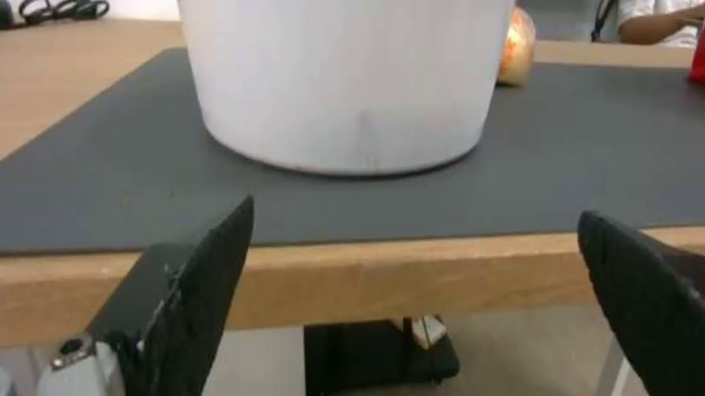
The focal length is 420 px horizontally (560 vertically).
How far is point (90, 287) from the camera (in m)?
0.177
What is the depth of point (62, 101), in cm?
32.8
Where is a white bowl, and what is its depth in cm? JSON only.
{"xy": [345, 34], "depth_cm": 20.2}
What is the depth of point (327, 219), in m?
0.215
